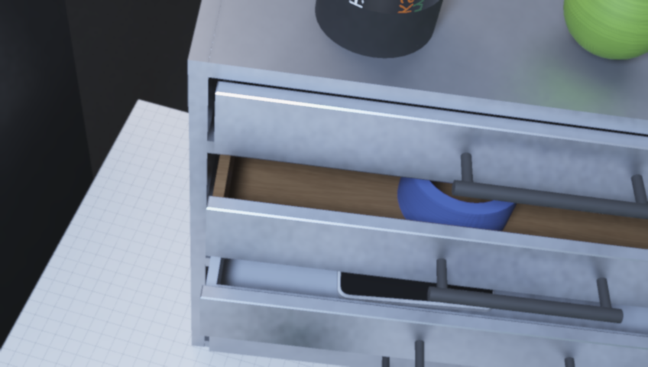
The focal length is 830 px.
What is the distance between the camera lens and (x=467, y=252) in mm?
624

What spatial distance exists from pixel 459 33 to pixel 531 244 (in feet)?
0.536

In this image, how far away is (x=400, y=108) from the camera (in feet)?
1.877

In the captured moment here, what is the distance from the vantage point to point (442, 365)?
0.856 meters

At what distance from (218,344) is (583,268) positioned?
387mm

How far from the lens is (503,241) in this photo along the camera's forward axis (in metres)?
0.614

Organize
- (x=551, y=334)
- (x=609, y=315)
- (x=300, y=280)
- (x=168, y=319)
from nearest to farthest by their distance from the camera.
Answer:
1. (x=609, y=315)
2. (x=551, y=334)
3. (x=300, y=280)
4. (x=168, y=319)

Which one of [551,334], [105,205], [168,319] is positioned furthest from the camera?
[105,205]

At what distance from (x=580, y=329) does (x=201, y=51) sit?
0.371 metres

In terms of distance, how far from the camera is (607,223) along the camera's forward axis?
0.716 meters

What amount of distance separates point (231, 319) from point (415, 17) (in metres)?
0.283

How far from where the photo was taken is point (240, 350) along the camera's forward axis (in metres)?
0.857

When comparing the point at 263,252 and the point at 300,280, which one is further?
the point at 300,280

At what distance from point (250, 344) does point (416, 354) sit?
23.1 cm

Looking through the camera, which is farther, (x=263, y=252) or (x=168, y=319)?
(x=168, y=319)

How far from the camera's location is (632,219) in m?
0.722

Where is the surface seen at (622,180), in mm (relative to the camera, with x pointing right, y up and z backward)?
(217, 2, -606)

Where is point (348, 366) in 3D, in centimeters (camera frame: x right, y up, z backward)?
(2.5, -19.1, -87.1)

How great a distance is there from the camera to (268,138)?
594 mm

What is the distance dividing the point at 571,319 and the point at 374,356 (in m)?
0.206

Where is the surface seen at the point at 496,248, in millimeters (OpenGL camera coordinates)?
(127, -48, -617)

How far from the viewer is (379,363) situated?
0.860 meters

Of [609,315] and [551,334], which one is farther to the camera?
[551,334]
